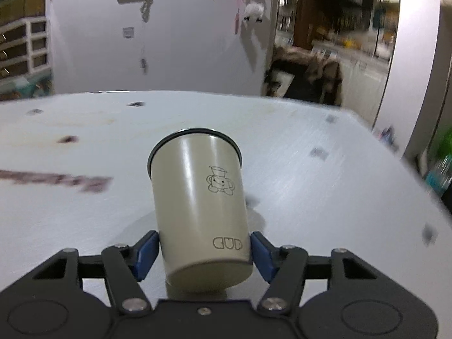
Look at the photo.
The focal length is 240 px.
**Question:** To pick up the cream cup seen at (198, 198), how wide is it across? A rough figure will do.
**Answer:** roughly 2 inches

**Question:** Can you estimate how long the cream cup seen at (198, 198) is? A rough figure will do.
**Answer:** 4 inches end to end.

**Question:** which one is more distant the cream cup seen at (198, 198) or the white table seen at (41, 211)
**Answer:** The white table, I'd say.

